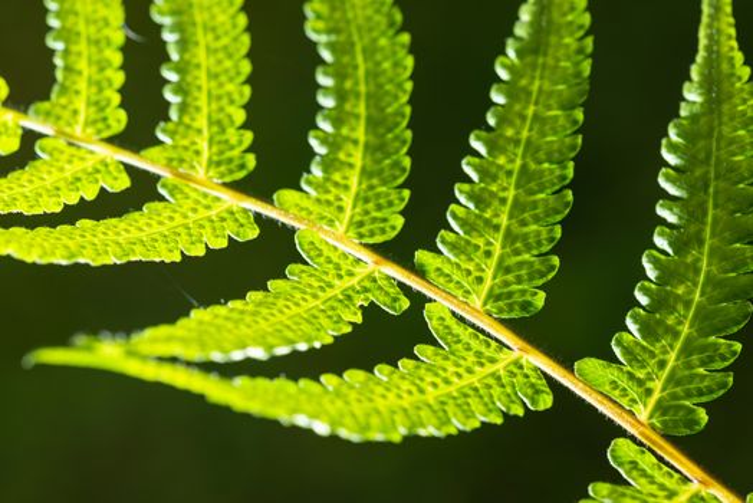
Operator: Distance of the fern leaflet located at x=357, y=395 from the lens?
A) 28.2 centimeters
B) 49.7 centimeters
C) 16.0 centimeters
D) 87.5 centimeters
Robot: C
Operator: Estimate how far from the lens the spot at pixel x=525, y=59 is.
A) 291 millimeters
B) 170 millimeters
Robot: B
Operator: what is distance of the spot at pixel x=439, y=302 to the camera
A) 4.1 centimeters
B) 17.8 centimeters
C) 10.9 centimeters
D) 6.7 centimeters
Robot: B
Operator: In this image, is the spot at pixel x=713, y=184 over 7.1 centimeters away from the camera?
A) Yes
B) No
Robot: A
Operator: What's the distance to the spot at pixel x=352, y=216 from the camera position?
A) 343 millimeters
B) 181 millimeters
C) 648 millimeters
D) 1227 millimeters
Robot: B
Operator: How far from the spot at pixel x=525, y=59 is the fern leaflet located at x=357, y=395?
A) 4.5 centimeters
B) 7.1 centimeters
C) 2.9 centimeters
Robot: A
